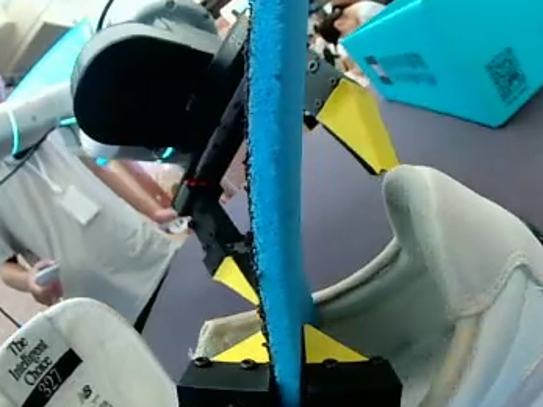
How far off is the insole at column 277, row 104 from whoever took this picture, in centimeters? roughly 5.8 centimeters
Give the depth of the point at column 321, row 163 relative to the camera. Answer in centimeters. roughly 56.6 centimeters
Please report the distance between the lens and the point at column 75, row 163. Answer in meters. roughly 0.797 meters
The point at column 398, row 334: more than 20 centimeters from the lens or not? nope
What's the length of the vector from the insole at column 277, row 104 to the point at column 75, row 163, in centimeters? roughly 92.3 centimeters
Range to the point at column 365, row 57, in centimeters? roughly 47.9 centimeters
